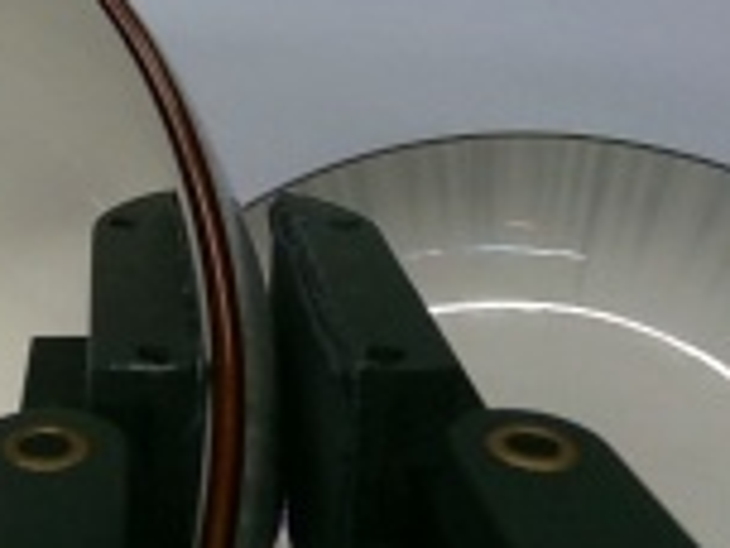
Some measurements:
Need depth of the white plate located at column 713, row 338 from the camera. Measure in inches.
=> ~8.5 inches
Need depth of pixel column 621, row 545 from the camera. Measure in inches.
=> ~2.6 inches
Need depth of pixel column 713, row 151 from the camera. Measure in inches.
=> ~9.7 inches
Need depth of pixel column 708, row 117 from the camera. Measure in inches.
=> ~9.8 inches
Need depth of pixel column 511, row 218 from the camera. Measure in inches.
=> ~8.5 inches
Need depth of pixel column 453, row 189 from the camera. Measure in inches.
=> ~8.4 inches
